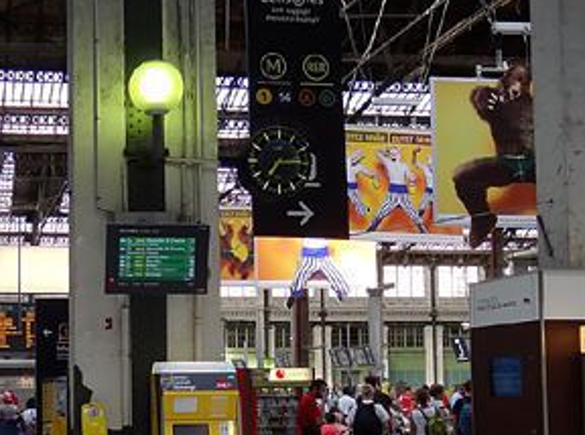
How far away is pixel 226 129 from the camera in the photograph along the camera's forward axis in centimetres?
2747

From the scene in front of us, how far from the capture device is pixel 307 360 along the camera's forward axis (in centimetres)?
3395

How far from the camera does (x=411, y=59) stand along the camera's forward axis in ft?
75.7

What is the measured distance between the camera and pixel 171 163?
11.8 meters

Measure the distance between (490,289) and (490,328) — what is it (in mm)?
359

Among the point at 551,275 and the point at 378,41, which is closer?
the point at 551,275

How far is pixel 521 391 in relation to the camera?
1250cm

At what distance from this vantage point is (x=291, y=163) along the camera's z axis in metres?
12.3

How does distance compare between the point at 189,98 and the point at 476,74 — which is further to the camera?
the point at 476,74

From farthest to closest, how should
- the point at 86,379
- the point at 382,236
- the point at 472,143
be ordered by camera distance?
the point at 382,236 → the point at 472,143 → the point at 86,379

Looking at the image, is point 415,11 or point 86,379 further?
point 415,11

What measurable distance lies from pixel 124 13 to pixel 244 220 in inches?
476

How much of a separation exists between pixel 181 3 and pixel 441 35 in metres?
9.92

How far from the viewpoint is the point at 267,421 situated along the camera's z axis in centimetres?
2281

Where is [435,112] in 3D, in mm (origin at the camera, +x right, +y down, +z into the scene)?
(1739, -1274, 17248)

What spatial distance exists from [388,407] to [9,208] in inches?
781

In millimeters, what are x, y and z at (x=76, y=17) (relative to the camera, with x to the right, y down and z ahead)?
(-1820, -1684, 11797)

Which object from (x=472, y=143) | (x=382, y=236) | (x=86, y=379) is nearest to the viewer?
(x=86, y=379)

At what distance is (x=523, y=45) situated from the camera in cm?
2287

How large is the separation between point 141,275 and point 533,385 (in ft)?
11.8

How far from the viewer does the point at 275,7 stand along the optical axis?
491 inches

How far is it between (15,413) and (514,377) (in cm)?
1265

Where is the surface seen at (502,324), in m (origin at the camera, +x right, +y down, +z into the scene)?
(1.91, 0.97, 12.93)
